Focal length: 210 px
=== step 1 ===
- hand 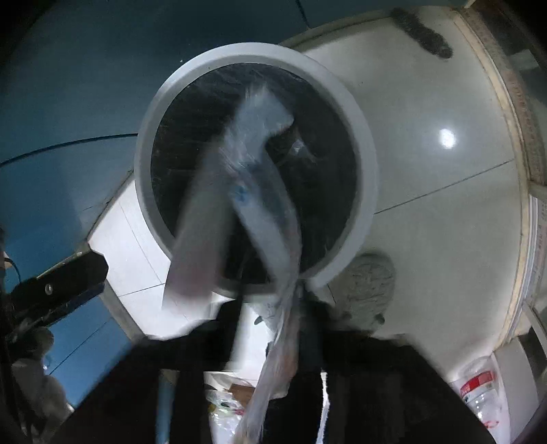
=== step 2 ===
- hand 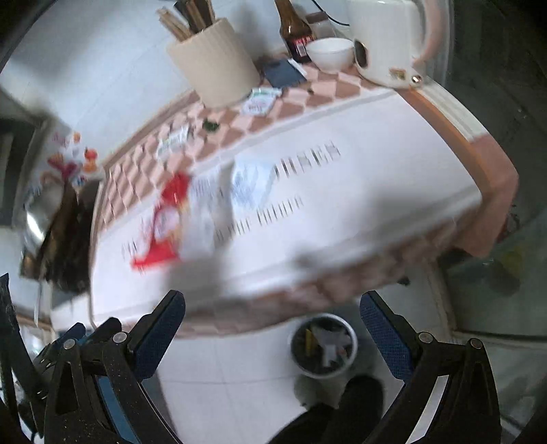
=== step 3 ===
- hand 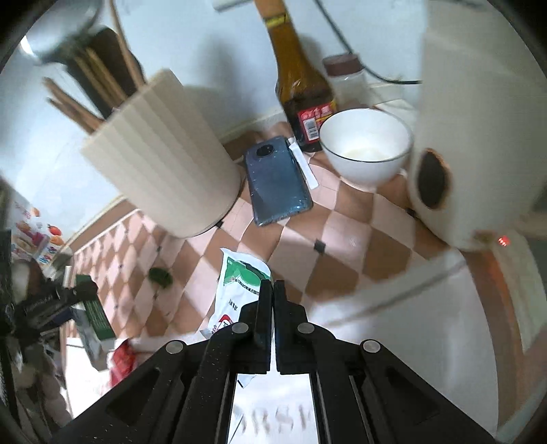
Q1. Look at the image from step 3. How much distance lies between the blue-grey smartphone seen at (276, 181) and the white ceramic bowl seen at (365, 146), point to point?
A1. 140 millimetres

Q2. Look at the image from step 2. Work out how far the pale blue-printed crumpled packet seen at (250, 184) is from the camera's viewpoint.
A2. Close to 315 millimetres.

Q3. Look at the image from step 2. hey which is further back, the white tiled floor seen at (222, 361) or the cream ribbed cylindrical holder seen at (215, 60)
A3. The white tiled floor is further away.

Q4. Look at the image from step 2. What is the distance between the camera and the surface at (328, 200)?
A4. Close to 261 millimetres.

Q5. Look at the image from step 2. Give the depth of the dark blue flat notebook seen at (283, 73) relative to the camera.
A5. Approximately 411 millimetres.

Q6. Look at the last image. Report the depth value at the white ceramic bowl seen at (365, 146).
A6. 261 millimetres, roughly.

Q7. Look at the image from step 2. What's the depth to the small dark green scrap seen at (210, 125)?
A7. Roughly 427 millimetres.

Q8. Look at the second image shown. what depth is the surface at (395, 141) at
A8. 255 millimetres, roughly.

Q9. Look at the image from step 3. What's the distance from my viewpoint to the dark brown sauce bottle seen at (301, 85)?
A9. Estimated at 225 millimetres.

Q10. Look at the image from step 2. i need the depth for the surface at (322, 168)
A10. It's about 281 millimetres away.

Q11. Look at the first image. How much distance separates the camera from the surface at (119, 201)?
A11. Its depth is about 454 millimetres.

